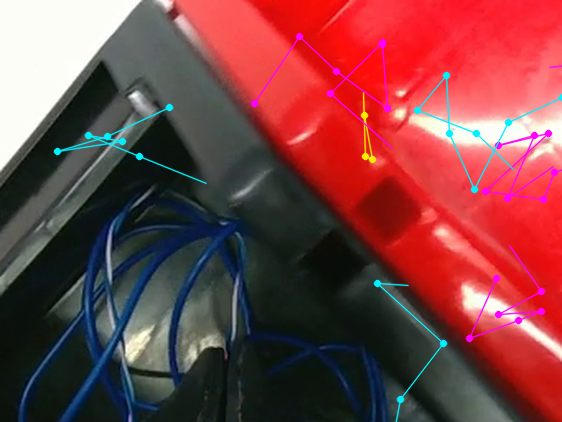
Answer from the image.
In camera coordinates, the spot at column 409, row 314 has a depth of 9 centimeters.
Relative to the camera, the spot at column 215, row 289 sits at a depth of 16 centimeters.
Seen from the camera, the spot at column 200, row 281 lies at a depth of 16 centimeters.
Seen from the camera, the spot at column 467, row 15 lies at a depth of 16 centimeters.
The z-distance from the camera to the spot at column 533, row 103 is 16 centimeters.
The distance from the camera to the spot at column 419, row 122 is 16 centimeters.
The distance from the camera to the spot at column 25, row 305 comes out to 15 centimeters.
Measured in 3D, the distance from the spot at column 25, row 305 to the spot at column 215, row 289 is 5 centimeters.
